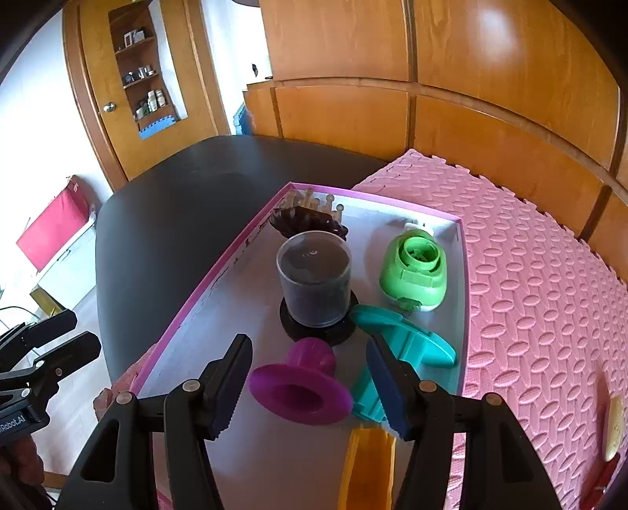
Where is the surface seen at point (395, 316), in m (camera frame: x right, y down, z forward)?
(0.051, 0.025, 0.134)

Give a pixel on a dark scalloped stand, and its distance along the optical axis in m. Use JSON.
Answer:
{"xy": [310, 222], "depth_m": 0.174}

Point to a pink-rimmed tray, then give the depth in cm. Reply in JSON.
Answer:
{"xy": [219, 266], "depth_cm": 18.5}

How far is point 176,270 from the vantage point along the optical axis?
262mm

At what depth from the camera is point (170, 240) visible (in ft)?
1.03

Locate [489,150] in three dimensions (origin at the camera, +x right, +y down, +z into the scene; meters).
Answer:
(0.295, -0.201, 0.272)

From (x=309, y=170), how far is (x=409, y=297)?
0.33m

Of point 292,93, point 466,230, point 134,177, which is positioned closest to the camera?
point 466,230

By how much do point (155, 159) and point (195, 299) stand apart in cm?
172.9

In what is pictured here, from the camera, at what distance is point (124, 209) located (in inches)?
18.16

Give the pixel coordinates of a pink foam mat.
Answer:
(530,275)

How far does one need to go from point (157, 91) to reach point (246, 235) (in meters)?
2.53

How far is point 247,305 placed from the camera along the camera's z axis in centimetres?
18.9

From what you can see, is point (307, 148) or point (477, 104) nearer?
point (477, 104)

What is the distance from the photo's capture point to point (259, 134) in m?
0.68

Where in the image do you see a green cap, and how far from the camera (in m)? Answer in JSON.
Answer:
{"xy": [414, 271], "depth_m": 0.151}

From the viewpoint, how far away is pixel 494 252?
0.20 meters

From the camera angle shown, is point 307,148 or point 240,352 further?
point 307,148

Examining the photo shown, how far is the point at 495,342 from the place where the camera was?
146mm

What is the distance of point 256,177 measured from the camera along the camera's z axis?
417 millimetres

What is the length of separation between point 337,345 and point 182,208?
1.222 ft
